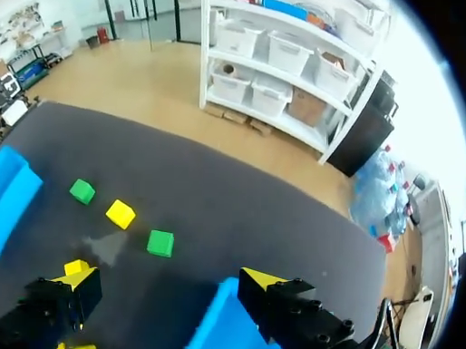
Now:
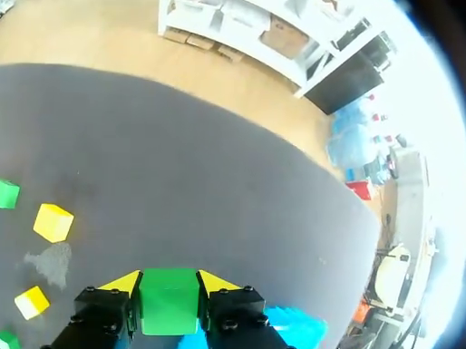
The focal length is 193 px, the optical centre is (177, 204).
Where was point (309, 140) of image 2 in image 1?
[332, 203]
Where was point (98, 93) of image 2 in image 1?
[161, 144]
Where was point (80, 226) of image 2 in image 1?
[138, 223]
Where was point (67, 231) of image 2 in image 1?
[128, 224]
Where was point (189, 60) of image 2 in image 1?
[225, 132]
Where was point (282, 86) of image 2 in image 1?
[307, 155]
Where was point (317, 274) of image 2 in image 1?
[320, 284]
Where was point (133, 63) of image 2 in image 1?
[178, 132]
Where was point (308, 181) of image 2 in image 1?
[305, 209]
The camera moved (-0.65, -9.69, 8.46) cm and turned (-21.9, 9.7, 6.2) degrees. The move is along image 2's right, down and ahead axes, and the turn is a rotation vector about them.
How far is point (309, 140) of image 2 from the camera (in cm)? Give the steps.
Match in image 1: (332, 203)
Lens distortion: too large to triangulate
Depth: about 104.7 cm
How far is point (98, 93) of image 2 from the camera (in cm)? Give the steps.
Match in image 1: (161, 144)
Lens distortion: too large to triangulate
Depth: about 19.7 cm
